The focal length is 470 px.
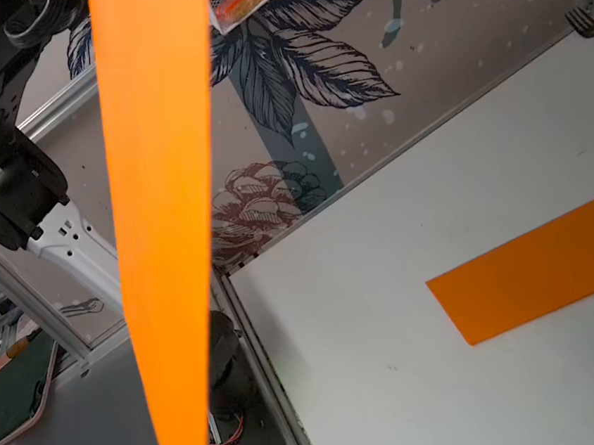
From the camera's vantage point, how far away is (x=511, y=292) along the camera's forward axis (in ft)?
1.93

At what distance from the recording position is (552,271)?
591 mm

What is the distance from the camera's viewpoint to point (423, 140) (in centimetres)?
84.8

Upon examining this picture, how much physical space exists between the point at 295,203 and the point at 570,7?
1.690 feet

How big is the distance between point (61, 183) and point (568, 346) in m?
0.52

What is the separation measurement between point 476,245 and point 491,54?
16.39 inches

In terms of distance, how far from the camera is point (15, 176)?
0.42 metres

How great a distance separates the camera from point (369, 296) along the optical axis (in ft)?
2.17

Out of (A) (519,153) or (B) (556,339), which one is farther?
(A) (519,153)

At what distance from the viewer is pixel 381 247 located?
719mm

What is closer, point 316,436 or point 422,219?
point 316,436

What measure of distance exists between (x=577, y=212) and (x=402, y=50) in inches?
14.74

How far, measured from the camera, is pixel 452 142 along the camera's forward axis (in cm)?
81.5

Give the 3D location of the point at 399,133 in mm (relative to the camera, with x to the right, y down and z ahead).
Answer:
(161, -140, 937)

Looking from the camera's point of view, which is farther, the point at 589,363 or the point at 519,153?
the point at 519,153

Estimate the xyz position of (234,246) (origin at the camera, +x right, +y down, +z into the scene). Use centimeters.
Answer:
(-12.2, 4.2, 90.0)

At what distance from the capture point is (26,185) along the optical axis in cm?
43.5

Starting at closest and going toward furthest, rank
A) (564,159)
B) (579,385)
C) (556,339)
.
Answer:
(579,385) → (556,339) → (564,159)

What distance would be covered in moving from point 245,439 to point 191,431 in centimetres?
52.6

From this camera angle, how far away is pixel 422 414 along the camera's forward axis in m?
0.52

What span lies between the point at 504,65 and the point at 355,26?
11.31 inches

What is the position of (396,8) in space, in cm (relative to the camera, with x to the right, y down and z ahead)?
(13.5, -30.2, 84.5)

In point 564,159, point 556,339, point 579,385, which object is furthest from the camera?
point 564,159
